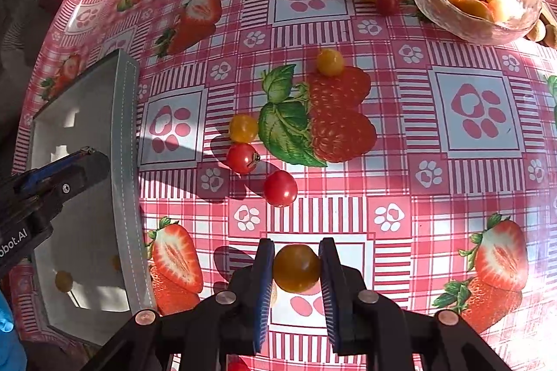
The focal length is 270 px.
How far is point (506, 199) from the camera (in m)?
0.15
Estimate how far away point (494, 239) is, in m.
0.15
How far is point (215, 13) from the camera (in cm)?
22.7
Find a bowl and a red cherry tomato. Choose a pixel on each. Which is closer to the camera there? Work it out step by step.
Bowl: at (471, 26), depth ≈ 13.5 cm
Red cherry tomato: at (280, 186), depth ≈ 17.0 cm
Depths: 13.5 < 17.0
Closer: bowl
